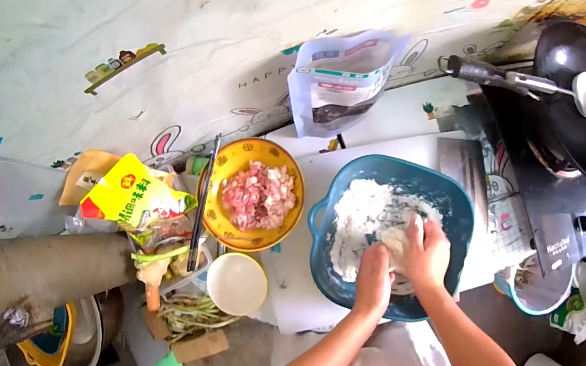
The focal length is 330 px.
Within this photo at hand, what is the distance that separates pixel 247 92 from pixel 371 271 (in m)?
0.31

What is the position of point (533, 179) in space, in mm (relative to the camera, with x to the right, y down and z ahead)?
(458, -22, 510)

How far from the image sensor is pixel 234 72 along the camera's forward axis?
0.40 meters

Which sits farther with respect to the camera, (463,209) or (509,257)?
(509,257)

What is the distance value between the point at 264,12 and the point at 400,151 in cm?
38.7

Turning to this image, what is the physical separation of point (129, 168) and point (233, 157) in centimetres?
19.9

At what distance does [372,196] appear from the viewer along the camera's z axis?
1.913 ft

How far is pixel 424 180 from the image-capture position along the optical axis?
52.9 cm

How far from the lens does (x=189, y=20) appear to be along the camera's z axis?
0.873 feet

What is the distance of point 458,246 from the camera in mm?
492

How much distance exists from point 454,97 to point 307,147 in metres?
0.32

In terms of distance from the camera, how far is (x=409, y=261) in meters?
0.44

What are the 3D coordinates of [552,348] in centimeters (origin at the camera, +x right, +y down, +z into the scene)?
(120.1, 76.1, 102.5)

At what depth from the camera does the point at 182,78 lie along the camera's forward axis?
13.83 inches

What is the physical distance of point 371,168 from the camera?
55.0 cm

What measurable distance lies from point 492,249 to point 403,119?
0.32 m

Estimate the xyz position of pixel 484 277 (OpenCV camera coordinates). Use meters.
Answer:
(0.376, 0.182, 0.546)

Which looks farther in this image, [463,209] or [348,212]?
[348,212]

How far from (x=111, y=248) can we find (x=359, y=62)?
509 mm

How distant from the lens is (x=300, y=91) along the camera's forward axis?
42.8 centimetres
